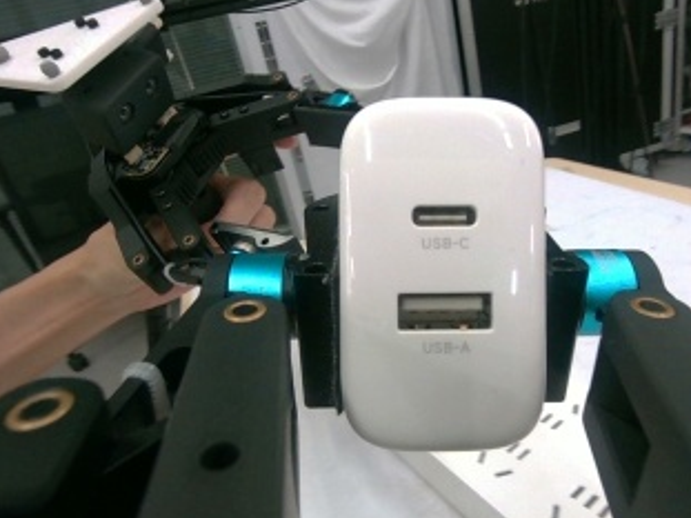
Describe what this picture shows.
A black gripper holds a white USB charger up to the camera, while a person's hand and another black device are visible behind it on the left.

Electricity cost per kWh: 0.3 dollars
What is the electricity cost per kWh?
The electricity cost is 0.3 dollars per kWh.

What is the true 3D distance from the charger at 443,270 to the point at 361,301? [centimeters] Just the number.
1.4

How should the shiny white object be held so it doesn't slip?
Grip both sides firmly

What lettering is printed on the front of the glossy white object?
USB-C and USB-A

